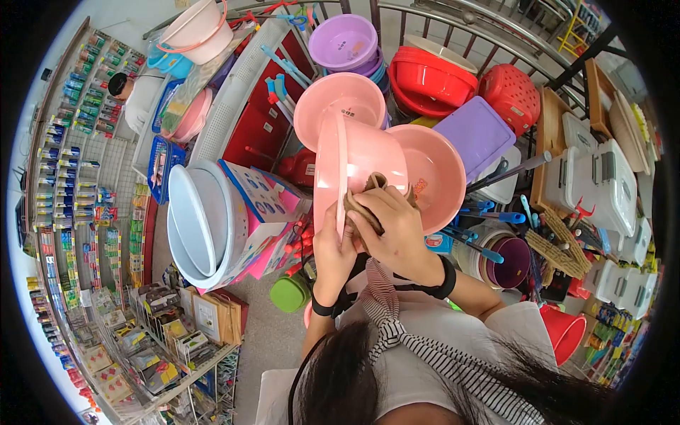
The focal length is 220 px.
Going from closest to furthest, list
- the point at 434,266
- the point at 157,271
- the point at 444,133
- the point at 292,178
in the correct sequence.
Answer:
the point at 434,266, the point at 444,133, the point at 292,178, the point at 157,271

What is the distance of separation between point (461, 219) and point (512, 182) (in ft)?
1.42

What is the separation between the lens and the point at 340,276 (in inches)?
12.12

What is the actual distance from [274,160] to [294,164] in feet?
0.45

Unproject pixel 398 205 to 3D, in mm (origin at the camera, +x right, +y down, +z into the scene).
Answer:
(72, -5, 252)

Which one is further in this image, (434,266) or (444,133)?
(444,133)

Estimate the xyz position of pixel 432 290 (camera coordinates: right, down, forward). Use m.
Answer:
(0.129, 0.109, 0.260)

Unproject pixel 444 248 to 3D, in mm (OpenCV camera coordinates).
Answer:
(690, 252, 1278)

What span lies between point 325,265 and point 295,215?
0.66 meters

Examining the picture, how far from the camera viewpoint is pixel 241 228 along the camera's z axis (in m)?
0.57

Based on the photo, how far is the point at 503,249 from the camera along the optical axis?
2.115 feet

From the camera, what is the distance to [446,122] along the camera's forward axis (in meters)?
0.76

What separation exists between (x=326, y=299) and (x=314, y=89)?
713 millimetres

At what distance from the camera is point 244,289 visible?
5.064ft

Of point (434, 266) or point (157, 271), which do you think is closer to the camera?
point (434, 266)

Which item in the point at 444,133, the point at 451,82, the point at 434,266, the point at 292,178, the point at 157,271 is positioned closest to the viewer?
the point at 434,266

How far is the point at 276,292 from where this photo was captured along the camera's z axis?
4.077 feet

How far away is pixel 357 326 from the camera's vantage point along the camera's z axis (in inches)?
10.95

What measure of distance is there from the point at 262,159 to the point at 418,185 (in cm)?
85.5

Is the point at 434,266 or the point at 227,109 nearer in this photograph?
the point at 434,266

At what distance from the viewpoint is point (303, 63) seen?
1190 millimetres

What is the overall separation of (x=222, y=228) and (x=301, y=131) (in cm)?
45.1

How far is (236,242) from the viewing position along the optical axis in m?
0.55
